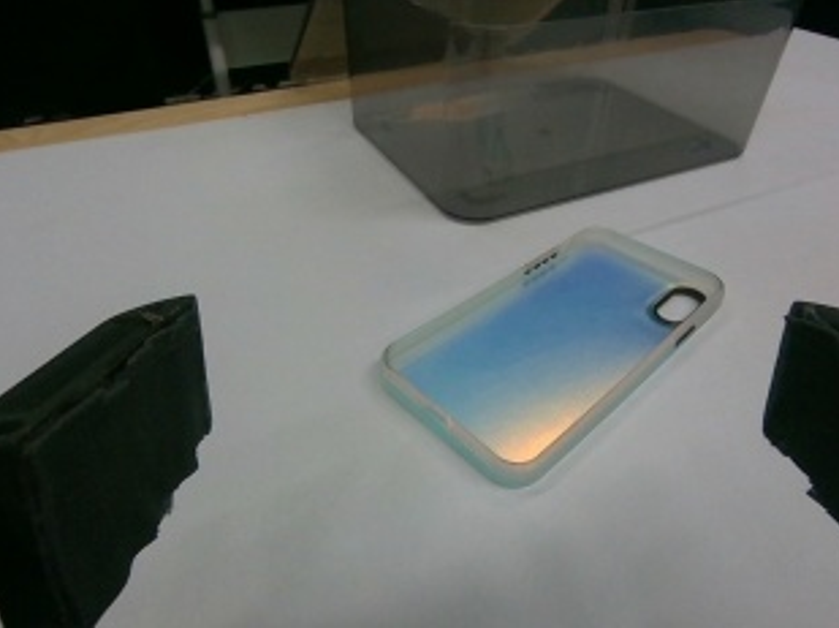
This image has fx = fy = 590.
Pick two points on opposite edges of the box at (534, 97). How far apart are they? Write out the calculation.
Actual size ≈ 25.1 cm
Opposite edges: (354, 97), (764, 97)
Size in the image = 764 - 354 = 410 px
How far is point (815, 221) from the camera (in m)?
0.321
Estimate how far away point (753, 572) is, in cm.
16.7
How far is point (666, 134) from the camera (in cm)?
33.4
